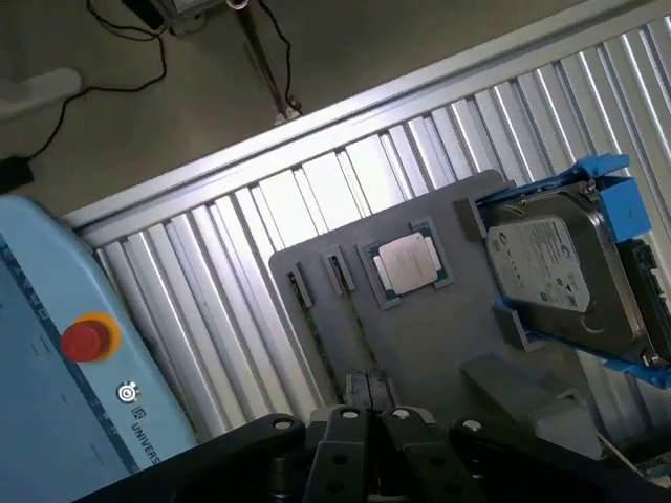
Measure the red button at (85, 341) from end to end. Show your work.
Actual size ~ 2.8 cm
Opposite edges: (85, 321), (85, 361)
Size in pixels = 361 - 321 = 40 px
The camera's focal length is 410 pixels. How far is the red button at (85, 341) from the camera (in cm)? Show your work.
Depth = focal length * actual size / size in pixels = 410 * 2.8 / 40 = 28.7 cm
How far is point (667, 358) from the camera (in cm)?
19.6
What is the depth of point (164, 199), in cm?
35.4
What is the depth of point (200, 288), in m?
0.352
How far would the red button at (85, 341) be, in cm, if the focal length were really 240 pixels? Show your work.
Depth = focal length * actual size / size in pixels = 240 * 2.8 / 40 = 16.8 cm
